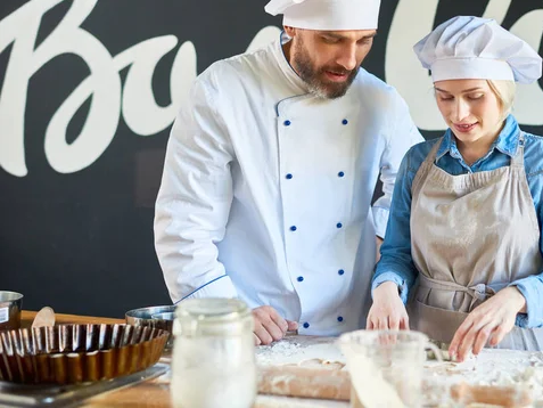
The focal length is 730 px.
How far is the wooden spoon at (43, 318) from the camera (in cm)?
168.8
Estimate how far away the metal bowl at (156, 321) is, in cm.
161.2
